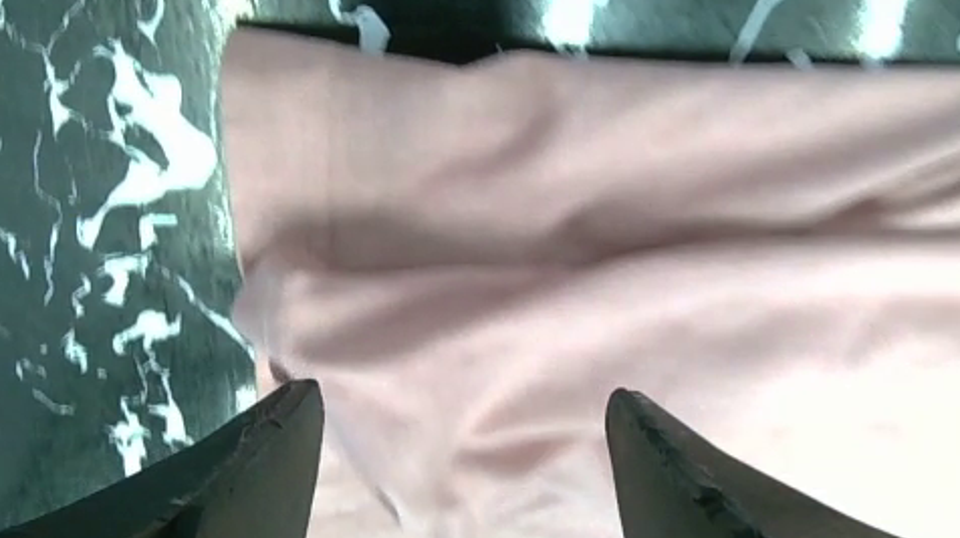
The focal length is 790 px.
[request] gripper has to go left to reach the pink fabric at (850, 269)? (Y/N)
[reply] N
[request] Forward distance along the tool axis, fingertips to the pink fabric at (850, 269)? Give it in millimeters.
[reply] 69mm
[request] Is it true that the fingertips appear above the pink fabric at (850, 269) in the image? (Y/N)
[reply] N
